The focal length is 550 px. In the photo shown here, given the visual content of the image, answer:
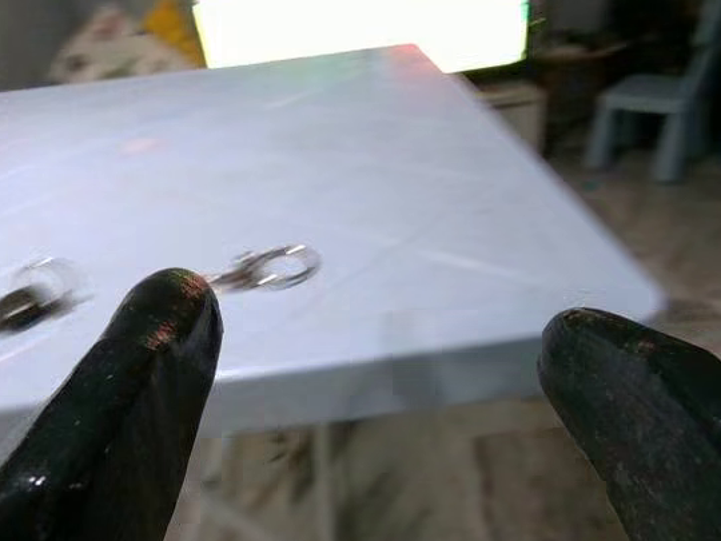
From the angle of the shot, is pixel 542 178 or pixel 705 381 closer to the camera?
pixel 705 381

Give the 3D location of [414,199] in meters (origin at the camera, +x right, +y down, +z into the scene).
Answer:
(0.041, -0.054, 0.420)

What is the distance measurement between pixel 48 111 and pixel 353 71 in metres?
0.49

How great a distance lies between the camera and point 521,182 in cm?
42.2

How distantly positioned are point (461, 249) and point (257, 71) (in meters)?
0.69

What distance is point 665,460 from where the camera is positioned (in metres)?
0.07

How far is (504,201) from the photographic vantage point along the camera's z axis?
399mm

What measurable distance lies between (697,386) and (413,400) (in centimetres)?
22.2

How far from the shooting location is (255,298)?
337mm

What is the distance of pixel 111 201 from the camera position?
499 mm

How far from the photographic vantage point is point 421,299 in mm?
316

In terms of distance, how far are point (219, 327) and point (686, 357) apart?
3.07 inches

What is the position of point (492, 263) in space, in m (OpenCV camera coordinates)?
(0.081, -0.004, 0.336)

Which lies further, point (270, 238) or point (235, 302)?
point (270, 238)

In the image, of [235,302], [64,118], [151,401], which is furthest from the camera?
[64,118]

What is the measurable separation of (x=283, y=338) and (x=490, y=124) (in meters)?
0.33

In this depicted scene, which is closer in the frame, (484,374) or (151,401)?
(151,401)

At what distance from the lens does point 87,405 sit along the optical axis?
61mm

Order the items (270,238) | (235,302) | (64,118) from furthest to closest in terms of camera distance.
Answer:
(64,118), (270,238), (235,302)

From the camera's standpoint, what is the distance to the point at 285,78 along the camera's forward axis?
876 mm

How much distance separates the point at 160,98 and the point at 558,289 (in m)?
0.76

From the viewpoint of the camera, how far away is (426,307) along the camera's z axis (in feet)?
1.01

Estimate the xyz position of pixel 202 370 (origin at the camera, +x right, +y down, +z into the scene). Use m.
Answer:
(-0.027, 0.017, 0.092)
